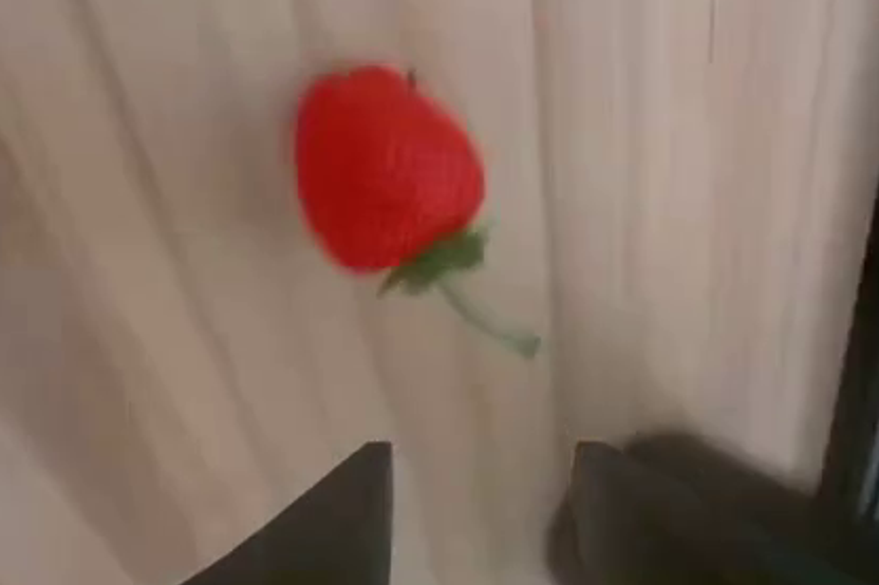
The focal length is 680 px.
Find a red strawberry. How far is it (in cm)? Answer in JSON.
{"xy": [387, 170], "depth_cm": 13.1}
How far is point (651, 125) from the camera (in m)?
0.192
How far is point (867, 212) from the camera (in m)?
0.252
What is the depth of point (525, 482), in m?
0.246
